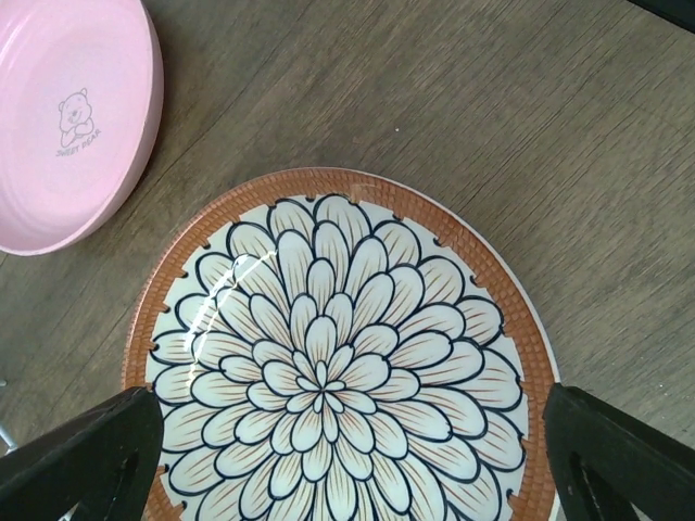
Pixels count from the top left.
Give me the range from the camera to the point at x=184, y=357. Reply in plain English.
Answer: I'd say 226mm.
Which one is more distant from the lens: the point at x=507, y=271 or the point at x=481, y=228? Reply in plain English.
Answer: The point at x=481, y=228, by depth.
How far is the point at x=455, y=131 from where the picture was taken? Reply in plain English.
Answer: 201mm, roughly.
